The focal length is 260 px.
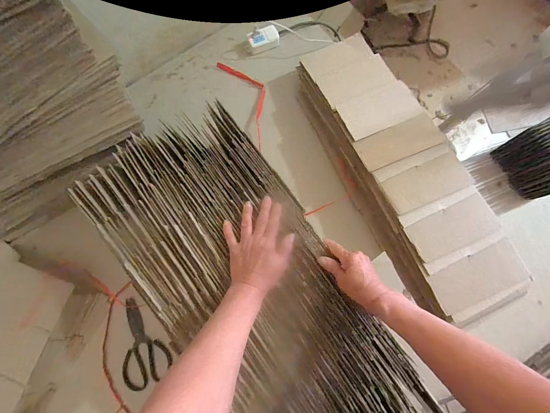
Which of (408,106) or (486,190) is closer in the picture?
(408,106)

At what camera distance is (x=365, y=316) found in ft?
1.432

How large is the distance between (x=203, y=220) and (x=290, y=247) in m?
0.162

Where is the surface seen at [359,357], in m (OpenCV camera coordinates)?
(0.138, 0.247, 0.424)

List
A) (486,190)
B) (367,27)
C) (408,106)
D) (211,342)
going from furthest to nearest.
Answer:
(367,27) → (486,190) → (408,106) → (211,342)

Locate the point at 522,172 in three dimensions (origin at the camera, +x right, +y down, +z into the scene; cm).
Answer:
(96.2, -13.3, 100.9)

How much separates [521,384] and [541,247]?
1.149 meters

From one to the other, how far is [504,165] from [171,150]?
1.272 metres

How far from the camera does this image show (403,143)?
1.963 feet

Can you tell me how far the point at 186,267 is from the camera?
447mm

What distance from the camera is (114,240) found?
0.459m

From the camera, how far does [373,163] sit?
22.98 inches

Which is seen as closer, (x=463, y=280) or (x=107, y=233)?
(x=107, y=233)

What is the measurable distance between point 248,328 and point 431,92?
127.4 centimetres

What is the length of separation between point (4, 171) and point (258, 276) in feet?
1.682

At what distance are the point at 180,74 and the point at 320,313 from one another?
0.709 metres

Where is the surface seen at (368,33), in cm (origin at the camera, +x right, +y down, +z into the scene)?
(44.9, -83.1, 125.2)

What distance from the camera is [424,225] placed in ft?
1.840

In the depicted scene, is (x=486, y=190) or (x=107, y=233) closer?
(x=107, y=233)

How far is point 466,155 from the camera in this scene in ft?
3.724

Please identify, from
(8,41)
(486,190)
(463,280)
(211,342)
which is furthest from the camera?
(486,190)

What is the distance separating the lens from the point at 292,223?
0.462 m

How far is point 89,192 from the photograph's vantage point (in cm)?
48.2
